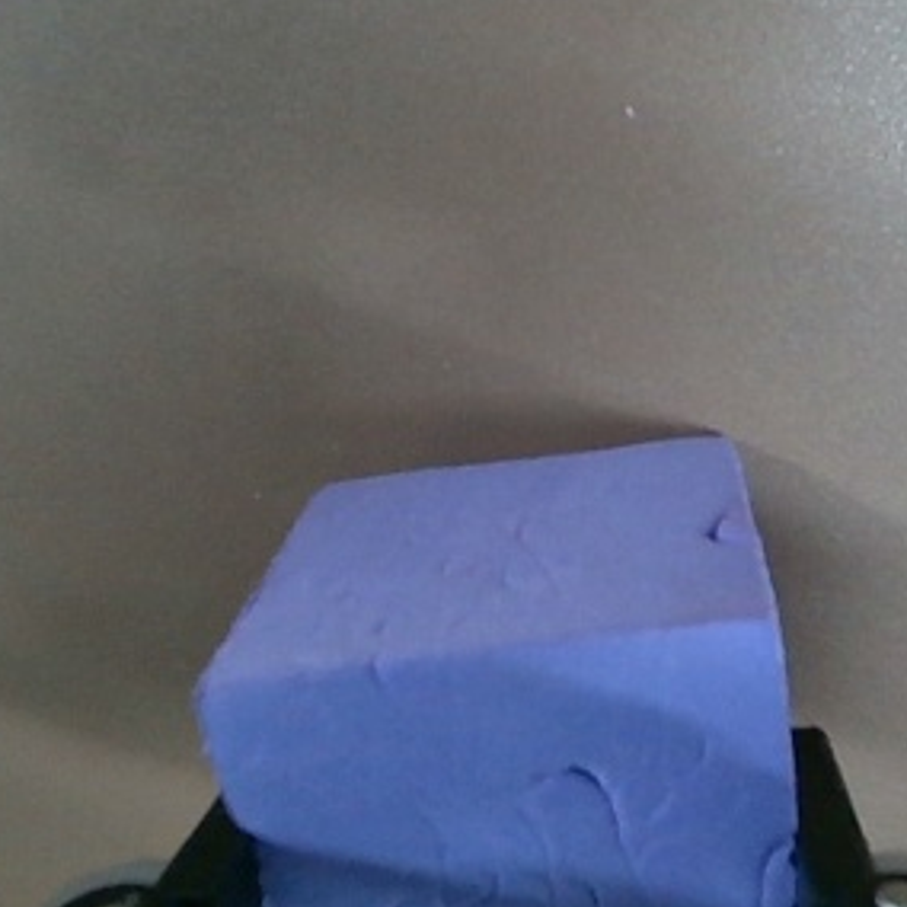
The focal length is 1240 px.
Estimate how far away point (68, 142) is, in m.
0.169
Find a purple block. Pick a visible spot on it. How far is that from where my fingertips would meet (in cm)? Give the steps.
Where the fingertips would meet: pixel (545, 777), depth: about 16.4 cm
Purple block: pixel (496, 704), depth: about 11.8 cm
Ahead = object depth - fingertip depth = 11.8 - 16.4 = -4.6 cm
Right of the fingertips: about -0.2 cm
Down from the fingertips: about -2.4 cm
Distance = sqrt(ahead^2 + right^2 + down^2) = sqrt((-4.6)^2 + (-0.2)^2 + (-2.4)^2) = 5.2 cm
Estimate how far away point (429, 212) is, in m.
0.169
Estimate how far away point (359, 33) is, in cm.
16.5
